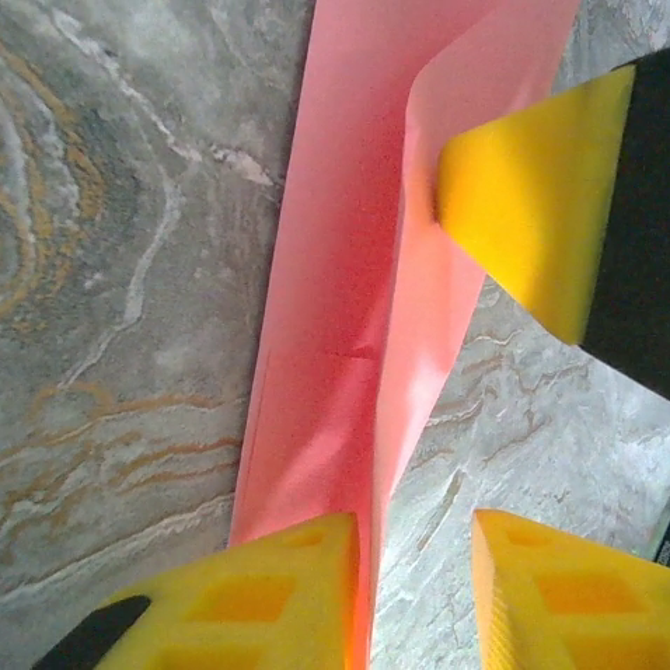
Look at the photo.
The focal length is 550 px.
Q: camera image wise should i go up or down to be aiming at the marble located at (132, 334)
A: up
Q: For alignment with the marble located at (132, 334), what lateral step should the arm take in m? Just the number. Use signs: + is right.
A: -0.038
